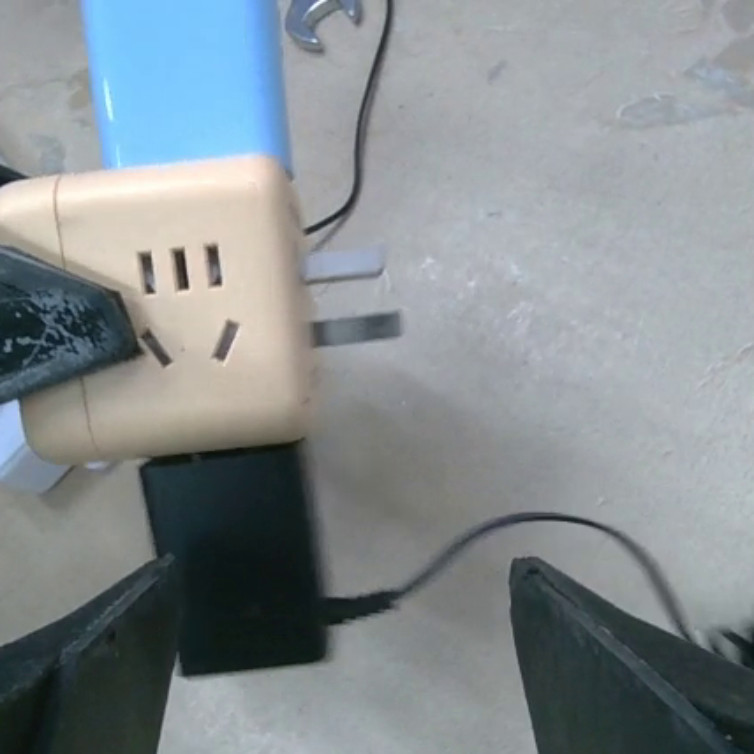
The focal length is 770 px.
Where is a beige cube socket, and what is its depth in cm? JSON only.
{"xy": [184, 236], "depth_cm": 13.9}
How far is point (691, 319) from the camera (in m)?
0.239
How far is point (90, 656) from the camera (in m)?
0.097
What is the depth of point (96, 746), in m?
0.099
